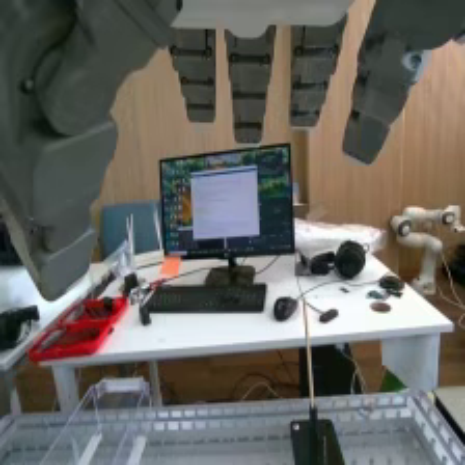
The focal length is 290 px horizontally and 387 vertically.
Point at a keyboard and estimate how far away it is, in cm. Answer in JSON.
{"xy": [167, 299], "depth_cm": 105.6}
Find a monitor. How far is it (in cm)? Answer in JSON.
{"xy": [233, 204], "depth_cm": 114.1}
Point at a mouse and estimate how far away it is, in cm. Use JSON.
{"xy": [285, 308], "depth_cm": 88.6}
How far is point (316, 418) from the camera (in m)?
0.43
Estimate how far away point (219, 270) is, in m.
1.24
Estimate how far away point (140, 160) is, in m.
2.90
